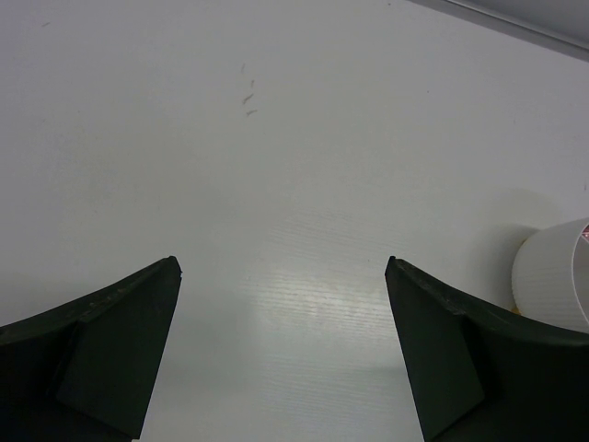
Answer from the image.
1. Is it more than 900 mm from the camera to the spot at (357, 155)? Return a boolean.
false
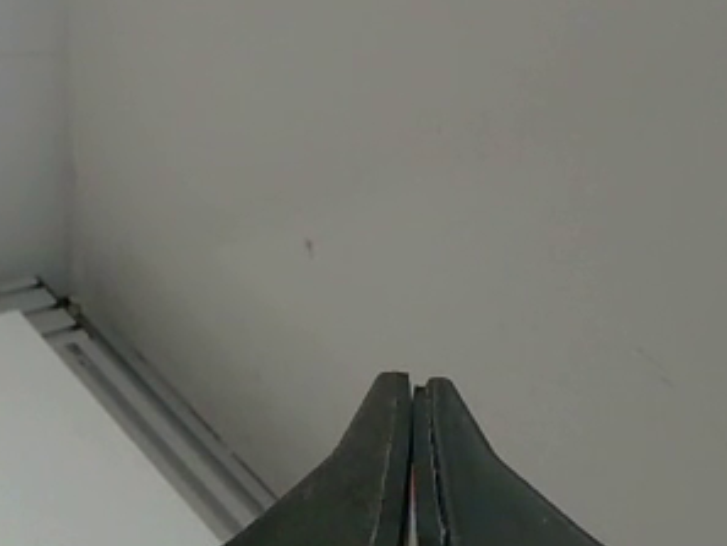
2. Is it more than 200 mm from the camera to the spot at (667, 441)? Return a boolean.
true
